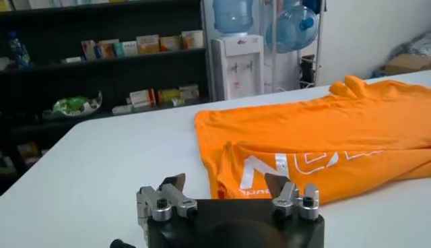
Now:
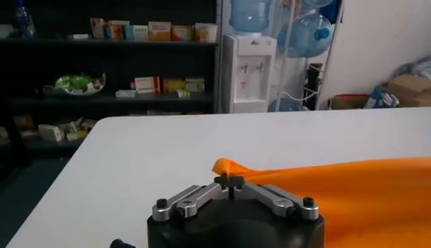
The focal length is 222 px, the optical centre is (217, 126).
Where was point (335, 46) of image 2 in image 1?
[323, 35]
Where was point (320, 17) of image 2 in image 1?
[305, 8]
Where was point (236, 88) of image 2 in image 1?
[229, 89]
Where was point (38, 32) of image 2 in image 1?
[32, 60]
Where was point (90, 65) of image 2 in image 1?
[86, 86]
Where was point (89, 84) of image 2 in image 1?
[86, 104]
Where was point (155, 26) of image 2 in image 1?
[144, 40]
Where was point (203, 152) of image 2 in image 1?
[177, 139]
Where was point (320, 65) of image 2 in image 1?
[312, 56]
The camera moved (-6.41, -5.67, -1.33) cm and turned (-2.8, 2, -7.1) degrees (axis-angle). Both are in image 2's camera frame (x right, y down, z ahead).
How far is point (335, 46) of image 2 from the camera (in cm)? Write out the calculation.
Same point in image 1: (323, 35)
Lens distortion: small
Without the rotation = (323, 35) rotated by (2.8, -2, 7.1) degrees = (327, 37)
Disparity in y = 37 - 46 = -9 px, too small to triangulate
Estimated depth ≈ 188.9 cm
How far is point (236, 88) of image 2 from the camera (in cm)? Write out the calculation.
Same point in image 1: (229, 89)
Lens distortion: small
Without the rotation = (229, 89) rotated by (2.8, -2, 7.1) degrees = (227, 79)
Disparity in x = 227 - 236 = -9 px, too small to triangulate
Estimated depth ≈ 154.6 cm
